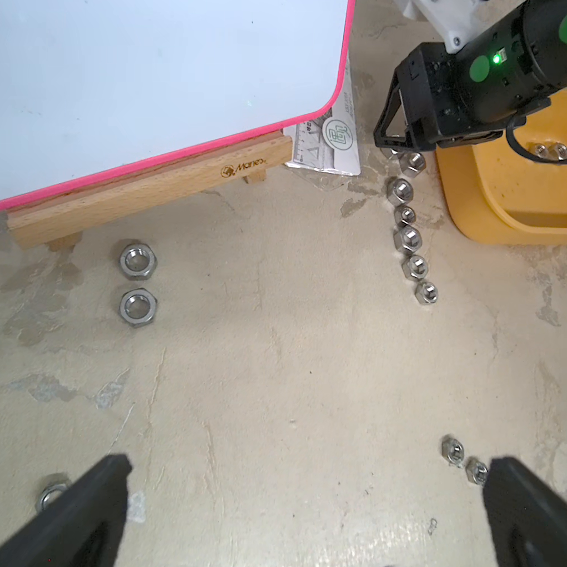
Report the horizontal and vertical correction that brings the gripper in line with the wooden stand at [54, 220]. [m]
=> 0.153 meters left, 0.011 meters up
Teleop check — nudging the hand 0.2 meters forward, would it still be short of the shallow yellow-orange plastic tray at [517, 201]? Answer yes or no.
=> yes
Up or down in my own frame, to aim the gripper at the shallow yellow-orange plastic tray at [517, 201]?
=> down
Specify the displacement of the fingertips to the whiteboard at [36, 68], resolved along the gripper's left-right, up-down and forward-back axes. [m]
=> 0.139 meters left, 0.086 meters up, 0.144 meters forward
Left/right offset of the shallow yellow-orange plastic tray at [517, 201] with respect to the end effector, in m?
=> 0.230 meters right
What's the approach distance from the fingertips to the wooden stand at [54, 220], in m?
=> 0.143 meters
